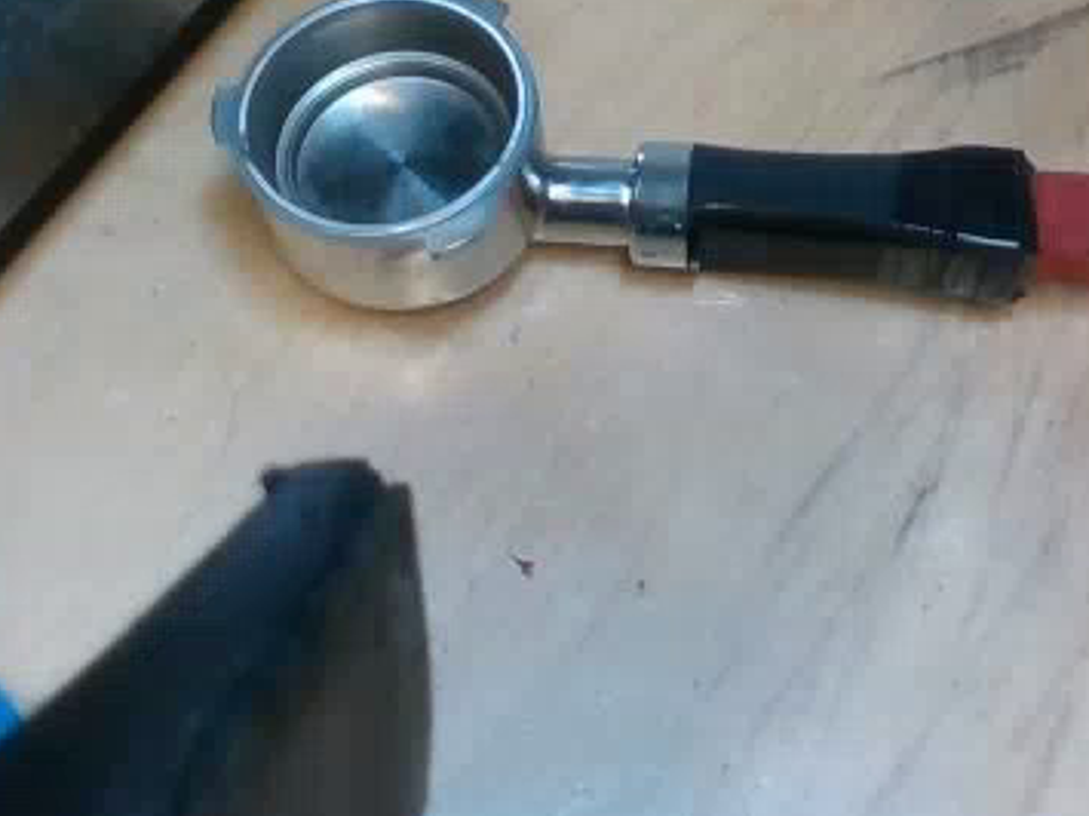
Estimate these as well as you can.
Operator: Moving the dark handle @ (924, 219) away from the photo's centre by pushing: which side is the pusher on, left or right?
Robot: Left.
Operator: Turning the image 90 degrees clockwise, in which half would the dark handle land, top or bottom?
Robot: Bottom.
